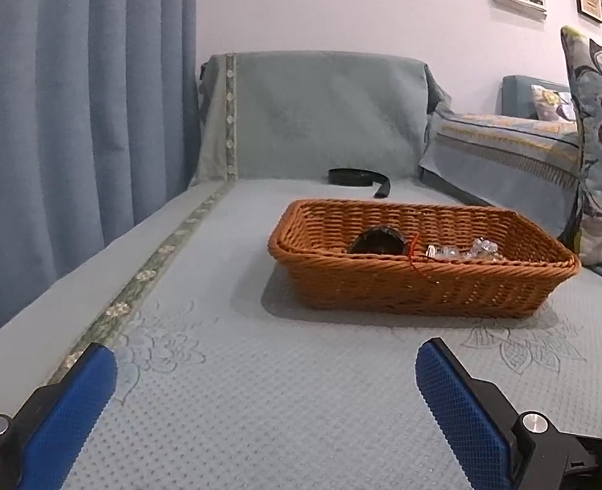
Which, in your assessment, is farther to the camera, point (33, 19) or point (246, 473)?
point (33, 19)

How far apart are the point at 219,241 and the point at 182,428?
0.35 m

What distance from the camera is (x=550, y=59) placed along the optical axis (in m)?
1.29

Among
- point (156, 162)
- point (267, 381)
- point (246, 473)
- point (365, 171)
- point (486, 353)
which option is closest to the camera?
point (246, 473)

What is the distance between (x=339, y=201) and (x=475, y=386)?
1.278ft

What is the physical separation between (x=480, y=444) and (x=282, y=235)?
0.28m

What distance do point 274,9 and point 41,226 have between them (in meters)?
1.20

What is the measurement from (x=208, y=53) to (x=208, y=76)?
0.14 m

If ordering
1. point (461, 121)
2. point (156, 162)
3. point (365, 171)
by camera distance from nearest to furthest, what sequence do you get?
point (156, 162) < point (461, 121) < point (365, 171)

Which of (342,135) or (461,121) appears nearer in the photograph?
(461,121)

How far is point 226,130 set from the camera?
118.5cm

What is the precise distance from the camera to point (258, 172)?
3.918ft

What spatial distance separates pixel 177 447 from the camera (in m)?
0.18

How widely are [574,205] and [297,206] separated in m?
0.48

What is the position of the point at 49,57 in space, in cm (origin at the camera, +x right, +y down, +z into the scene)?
(-41.2, -31.6, 46.6)

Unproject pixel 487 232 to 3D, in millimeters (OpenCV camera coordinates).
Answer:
(238, -15, 438)

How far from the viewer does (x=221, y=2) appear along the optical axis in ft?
3.98

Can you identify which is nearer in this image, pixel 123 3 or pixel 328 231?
pixel 328 231

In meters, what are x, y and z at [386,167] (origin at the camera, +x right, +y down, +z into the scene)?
(0.284, -0.253, 1.205)

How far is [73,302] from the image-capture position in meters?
0.35

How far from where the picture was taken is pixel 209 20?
123.2cm

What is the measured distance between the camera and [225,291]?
369 millimetres

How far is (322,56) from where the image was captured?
1181mm
